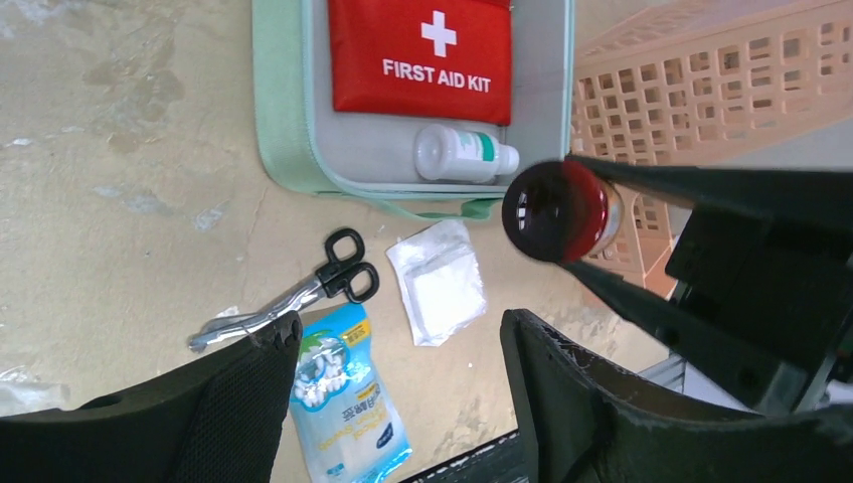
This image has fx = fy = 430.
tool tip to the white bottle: 8.9 inches
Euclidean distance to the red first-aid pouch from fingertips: 10.7 inches
